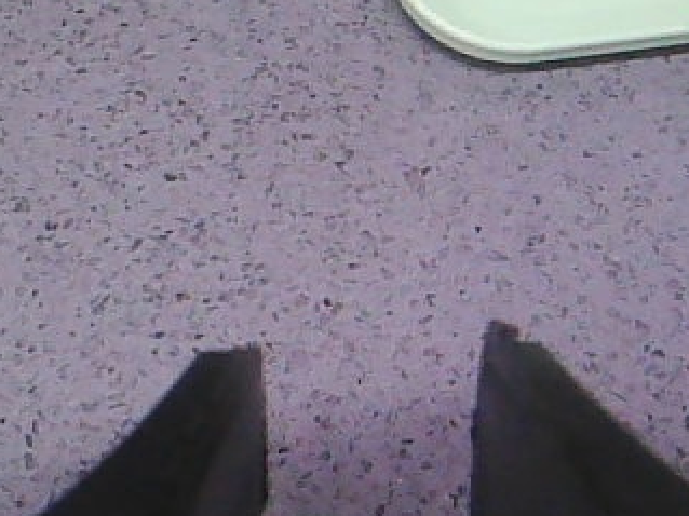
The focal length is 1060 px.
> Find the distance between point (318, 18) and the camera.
0.300 metres.
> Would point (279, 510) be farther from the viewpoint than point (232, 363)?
Yes.
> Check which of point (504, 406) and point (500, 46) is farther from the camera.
Point (500, 46).
